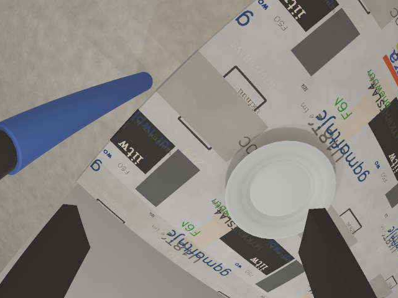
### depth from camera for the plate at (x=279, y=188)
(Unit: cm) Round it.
34 cm

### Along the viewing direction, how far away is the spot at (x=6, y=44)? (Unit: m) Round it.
1.10 m

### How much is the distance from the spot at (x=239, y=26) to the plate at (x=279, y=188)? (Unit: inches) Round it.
9 in

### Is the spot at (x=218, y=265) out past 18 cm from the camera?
yes

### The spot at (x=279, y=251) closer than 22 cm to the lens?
no

